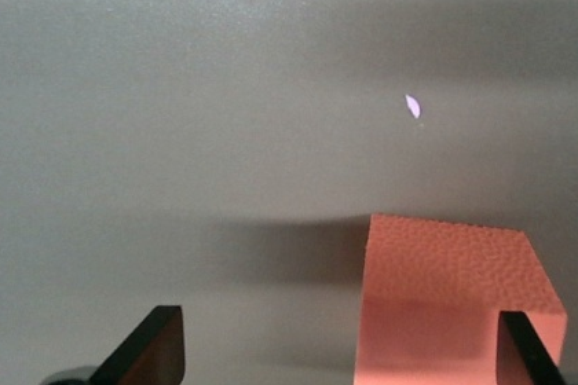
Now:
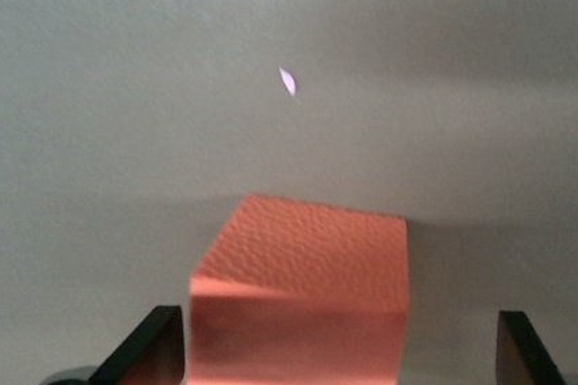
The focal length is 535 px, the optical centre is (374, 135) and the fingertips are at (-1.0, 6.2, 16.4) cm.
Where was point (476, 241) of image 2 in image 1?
out of view
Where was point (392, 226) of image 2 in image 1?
[516, 238]
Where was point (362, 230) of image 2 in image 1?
[491, 243]
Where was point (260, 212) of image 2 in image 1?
[393, 230]
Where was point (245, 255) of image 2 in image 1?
[397, 269]
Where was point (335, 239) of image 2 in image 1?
[471, 253]
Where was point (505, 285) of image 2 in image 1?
out of view
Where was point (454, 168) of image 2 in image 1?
[570, 180]
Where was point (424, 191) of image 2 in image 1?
[541, 204]
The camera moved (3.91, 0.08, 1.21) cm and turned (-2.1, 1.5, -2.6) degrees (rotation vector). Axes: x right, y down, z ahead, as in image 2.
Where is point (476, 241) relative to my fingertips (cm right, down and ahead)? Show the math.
Match in image 1: out of view, so can't triangulate
Estimated depth ~ 20.0 cm
Right of the camera = (x - centre x) * depth / focal length = (476 - 374) * 20.0 / 535 = 3.8 cm
Down from the camera = (y - centre y) * depth / focal length = (241 - 135) * 20.0 / 535 = 4.0 cm
Offset = (right, down, depth) - fingertips = (3.8, 4.0, 20.0) - (-1.0, 6.2, 16.4) = (4.8, -2.2, 3.6) cm
Would closing now pinch that exact spot? no
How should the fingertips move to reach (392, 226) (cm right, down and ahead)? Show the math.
Match in image 1: (516, 238)
Lens distortion: small
Without the rotation = (516, 238) rotated by (2.1, -1.5, 2.6) degrees = (496, 223)
Shift in x = 496 - 392 = 104 px
Pixels from centre = 496 - 374 = 122 px
Depth = (focal length * move right - pixels from centre * move ahead) / shift = (535 * 3.91 - 122 * 1.21) / 104 = (2091.85 - 147.62) / 104 = 1944.23 / 104 = 18.7 cm
Right of the camera = (x - centre x) * depth / focal length = (392 - 374) * 18.7 / 535 = 0.6 cm
Down from the camera = (y - centre y) * depth / focal length = (226 - 135) * 18.7 / 535 = 3.2 cm
Offset = (right, down, depth) - fingertips = (0.6, 3.2, 18.7) - (-1.0, 6.2, 16.4) = (1.6, -3.0, 2.3) cm
Would closing now pinch that exact spot? no
